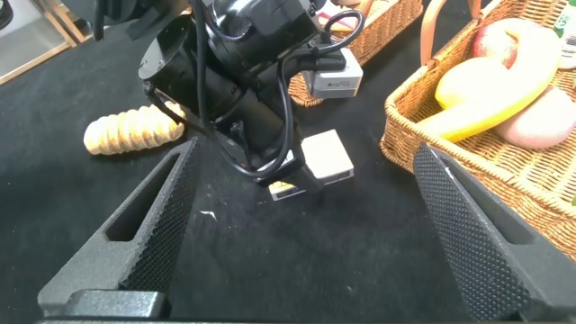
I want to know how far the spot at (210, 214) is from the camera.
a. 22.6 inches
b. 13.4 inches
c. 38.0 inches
b
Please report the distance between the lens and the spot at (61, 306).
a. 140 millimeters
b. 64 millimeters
b
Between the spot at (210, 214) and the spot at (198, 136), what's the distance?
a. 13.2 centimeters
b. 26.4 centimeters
a
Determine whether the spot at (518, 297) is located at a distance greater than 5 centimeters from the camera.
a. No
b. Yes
b
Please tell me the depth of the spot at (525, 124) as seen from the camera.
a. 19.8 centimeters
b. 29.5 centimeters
b
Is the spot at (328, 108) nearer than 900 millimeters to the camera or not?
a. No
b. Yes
b
